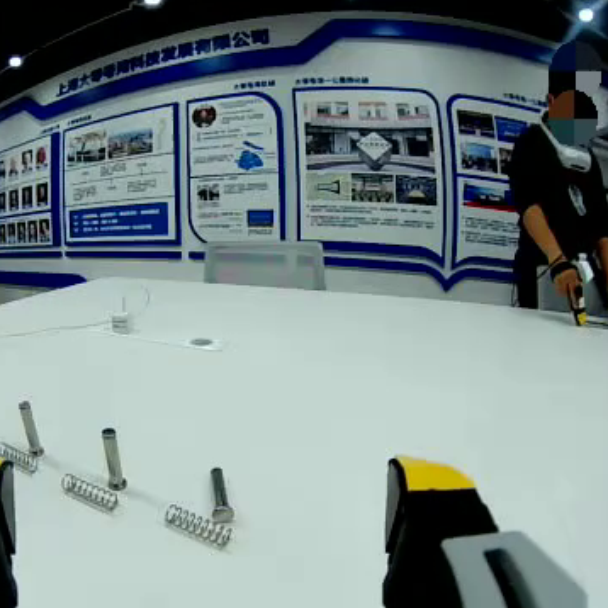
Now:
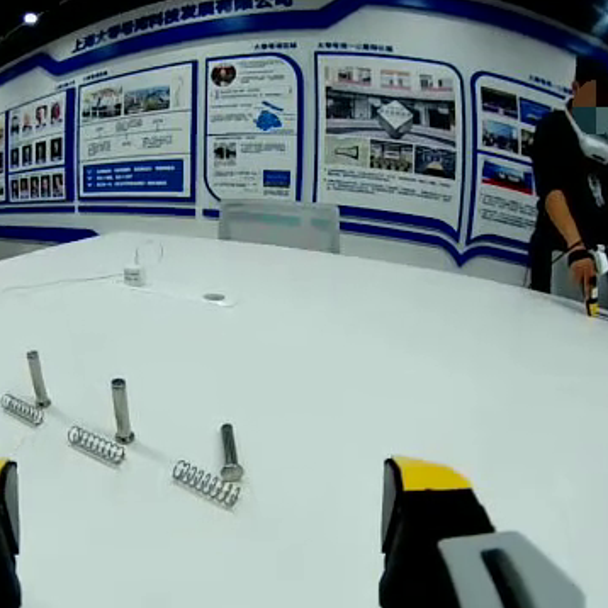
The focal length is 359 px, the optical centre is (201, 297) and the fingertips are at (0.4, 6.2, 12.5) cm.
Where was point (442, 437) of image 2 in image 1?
[439, 450]
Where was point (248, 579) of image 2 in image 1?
out of view
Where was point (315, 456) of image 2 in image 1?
[304, 493]
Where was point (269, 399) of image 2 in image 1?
[257, 441]
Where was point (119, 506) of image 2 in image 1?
[114, 549]
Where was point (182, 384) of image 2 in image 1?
[172, 431]
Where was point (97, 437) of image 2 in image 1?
[90, 484]
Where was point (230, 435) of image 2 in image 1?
[220, 478]
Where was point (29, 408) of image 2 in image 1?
[23, 456]
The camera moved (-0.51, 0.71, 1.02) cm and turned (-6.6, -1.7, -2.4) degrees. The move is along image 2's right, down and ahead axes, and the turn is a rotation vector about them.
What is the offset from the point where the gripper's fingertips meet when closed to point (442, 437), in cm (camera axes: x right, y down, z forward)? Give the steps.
Match in image 1: (439, 450)
Lens distortion: too large to triangulate
Depth by eye ≈ 26.0 cm
Right of the camera ≈ 22.5 cm
Down from the camera ≈ 13.1 cm
Offset = (right, down, depth) - fingertips = (22.5, 13.1, 26.0) - (0.4, 6.2, 12.5) = (22.1, 6.9, 13.5) cm
Would closing now pinch that exact spot? no
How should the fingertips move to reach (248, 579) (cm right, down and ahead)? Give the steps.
Match in image 1: out of view, so can't triangulate
Depth by eye ≈ 15.8 cm
Right of the camera ≈ 2.7 cm
Down from the camera ≈ 16.3 cm
Offset = (right, down, depth) - fingertips = (2.7, 16.3, 15.8) - (0.4, 6.2, 12.5) = (2.3, 10.1, 3.3) cm
Would closing now pinch that exact spot? no
